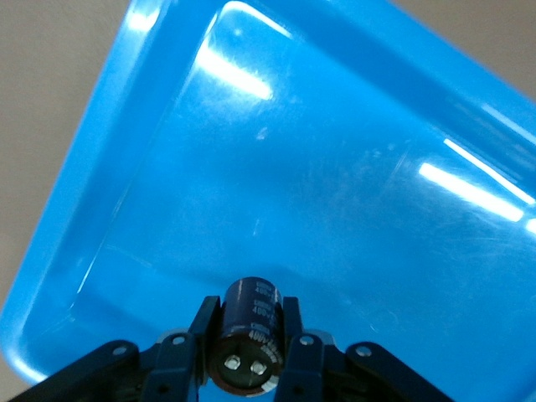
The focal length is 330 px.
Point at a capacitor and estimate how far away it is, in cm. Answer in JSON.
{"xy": [246, 356], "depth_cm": 12.2}
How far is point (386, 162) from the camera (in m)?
0.17
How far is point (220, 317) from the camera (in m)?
0.14
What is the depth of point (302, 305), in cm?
19.8
